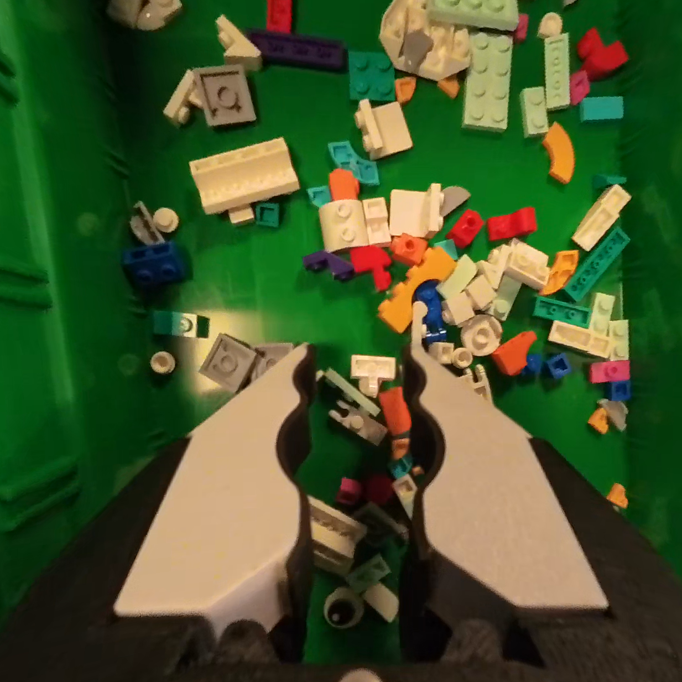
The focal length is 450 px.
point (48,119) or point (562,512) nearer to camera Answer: Point (562,512).
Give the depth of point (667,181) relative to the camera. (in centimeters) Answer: 16 cm.
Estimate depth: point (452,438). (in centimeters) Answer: 9 cm.
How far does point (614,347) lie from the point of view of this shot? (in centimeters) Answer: 17 cm.
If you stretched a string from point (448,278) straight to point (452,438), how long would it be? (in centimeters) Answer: 8 cm.
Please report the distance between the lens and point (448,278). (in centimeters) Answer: 16 cm.
